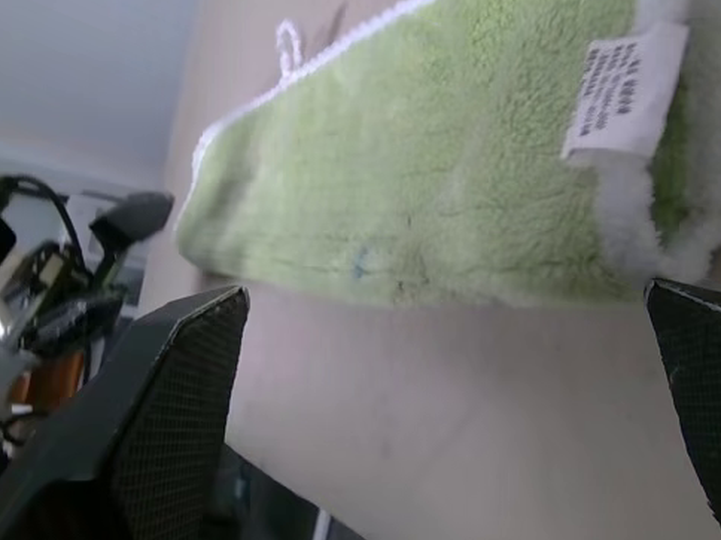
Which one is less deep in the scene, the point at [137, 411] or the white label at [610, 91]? The point at [137, 411]
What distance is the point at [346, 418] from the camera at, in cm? ~21.1 cm
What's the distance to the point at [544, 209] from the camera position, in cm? ~10.8 cm
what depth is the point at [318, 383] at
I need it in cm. ~23.3 cm
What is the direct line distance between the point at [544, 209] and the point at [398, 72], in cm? ~9.1 cm
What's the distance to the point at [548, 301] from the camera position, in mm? ~114 mm
